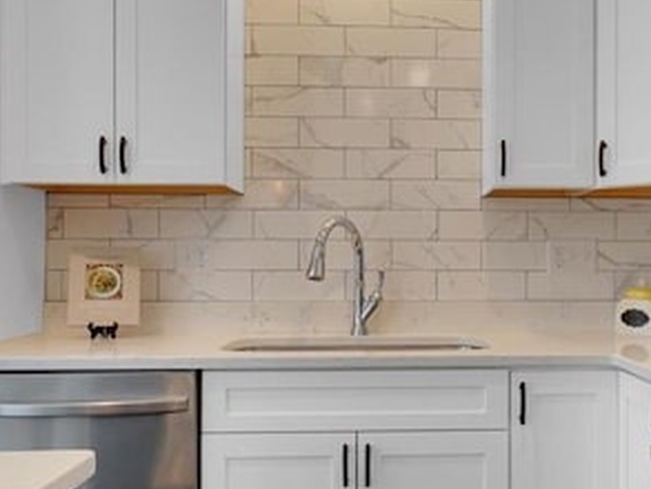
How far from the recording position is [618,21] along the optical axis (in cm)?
223

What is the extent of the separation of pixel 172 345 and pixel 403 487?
29.8 inches

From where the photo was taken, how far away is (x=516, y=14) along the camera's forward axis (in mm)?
2324

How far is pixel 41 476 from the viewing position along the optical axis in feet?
3.20

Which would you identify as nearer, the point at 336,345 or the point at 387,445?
the point at 387,445

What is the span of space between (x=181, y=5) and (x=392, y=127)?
0.75 m

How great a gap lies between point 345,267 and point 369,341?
278 millimetres

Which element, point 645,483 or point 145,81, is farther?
point 145,81

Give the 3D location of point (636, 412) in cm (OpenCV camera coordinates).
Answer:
(74, 40, 185)

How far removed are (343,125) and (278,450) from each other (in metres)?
1.13

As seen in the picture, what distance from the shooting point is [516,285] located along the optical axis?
2650mm

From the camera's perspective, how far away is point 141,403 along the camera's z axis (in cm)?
208

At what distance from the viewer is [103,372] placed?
6.88 feet

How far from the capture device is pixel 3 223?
8.28 feet

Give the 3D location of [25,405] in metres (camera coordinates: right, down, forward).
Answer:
(-0.71, 0.39, 2.11)

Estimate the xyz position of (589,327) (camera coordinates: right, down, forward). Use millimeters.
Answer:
(883, 279, 2611)

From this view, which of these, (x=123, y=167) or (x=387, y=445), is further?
(x=123, y=167)

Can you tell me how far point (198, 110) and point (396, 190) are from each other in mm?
682

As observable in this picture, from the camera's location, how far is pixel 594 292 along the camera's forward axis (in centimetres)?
262

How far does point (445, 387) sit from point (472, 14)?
52.1 inches

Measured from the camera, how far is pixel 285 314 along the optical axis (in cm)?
271
